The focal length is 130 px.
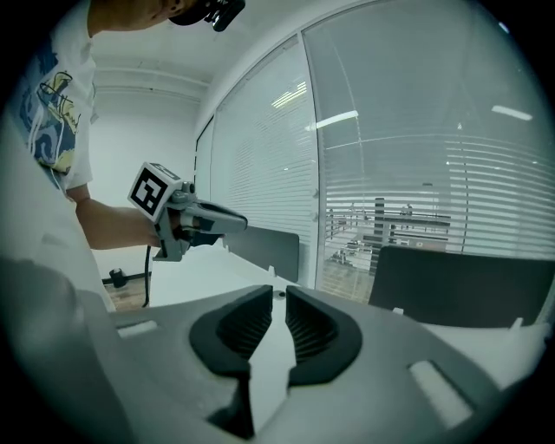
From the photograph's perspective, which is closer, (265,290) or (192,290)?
(265,290)

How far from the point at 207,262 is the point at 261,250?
1.393ft

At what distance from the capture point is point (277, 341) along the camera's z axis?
293mm

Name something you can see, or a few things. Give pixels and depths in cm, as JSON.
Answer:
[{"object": "slatted pane", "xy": [391, 226], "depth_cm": 33.6}]

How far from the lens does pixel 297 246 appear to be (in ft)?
1.805

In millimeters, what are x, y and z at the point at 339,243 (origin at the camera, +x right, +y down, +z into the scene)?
(232, 82, 457)

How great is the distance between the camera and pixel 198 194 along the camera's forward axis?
186.5 centimetres

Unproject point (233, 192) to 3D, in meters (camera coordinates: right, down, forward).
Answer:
(-0.343, -0.222, 0.979)

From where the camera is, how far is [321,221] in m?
0.499

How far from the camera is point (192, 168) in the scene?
6.957 feet

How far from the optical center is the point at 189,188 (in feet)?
0.641

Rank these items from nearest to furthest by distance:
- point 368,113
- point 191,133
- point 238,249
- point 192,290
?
point 368,113, point 192,290, point 238,249, point 191,133

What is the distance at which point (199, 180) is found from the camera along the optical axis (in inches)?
71.66

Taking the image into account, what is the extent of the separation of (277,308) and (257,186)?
2.095 feet

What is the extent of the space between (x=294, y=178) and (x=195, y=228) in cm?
49.1

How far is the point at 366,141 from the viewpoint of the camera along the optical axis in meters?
0.359

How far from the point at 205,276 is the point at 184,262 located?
0.969 ft

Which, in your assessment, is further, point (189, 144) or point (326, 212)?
point (189, 144)
